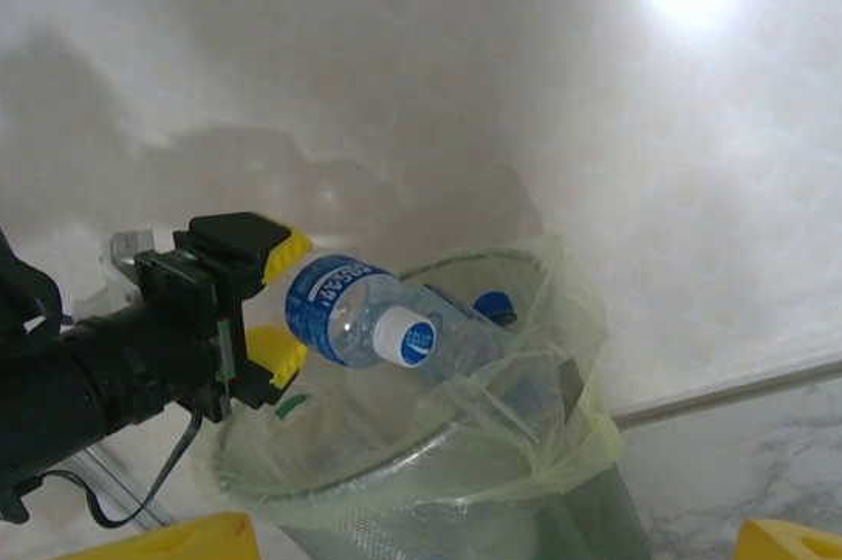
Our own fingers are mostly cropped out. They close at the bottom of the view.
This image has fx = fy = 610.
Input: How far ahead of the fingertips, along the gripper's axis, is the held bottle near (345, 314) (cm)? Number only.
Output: 25.2
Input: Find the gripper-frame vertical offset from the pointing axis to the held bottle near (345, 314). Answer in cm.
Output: down: 7.6
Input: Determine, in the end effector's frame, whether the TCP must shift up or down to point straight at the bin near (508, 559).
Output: down
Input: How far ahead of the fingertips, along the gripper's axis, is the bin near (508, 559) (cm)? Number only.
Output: 20.5
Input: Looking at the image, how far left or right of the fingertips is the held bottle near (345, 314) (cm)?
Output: left: 8.8
